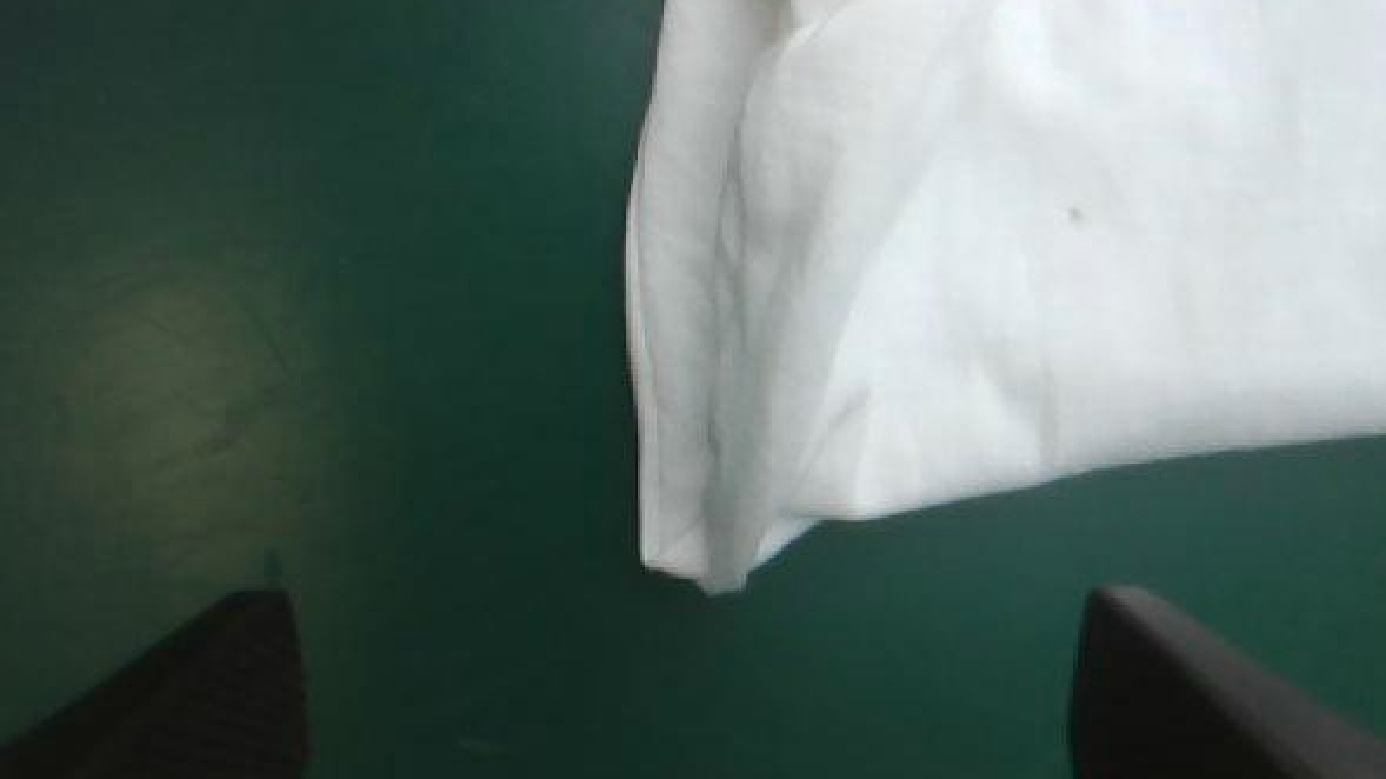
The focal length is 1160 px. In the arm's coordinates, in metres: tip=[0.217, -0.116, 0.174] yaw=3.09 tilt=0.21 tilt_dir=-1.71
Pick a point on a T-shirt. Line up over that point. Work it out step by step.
T-shirt: at (980, 212)
Spot straight below the gripper: (686, 474)
Error right in the picture: about 0.052 m
Error up in the picture: about 0.044 m
Picture right, in the arm's axes = (cos(yaw), sin(yaw)) = (cos(3.09), sin(3.09)) = (-0.999, 0.052)
Picture up, in the arm's axes = (-sin(yaw), cos(yaw)) = (-0.052, -0.999)
Move = error right * picture right + error up * picture up = 0.052 * (-0.999, 0.052) + 0.044 * (-0.052, -0.999) = (-0.054, -0.041) m
Goal = tip + move = (0.217, -0.116) + (-0.054, -0.041) = (0.163, -0.157) m
Distance to move = sqrt((-0.054)^2 + (-0.041)^2) = 0.068 m
Lined up before moving (within 0.02 m)? 0.068 >= 0.02, so no
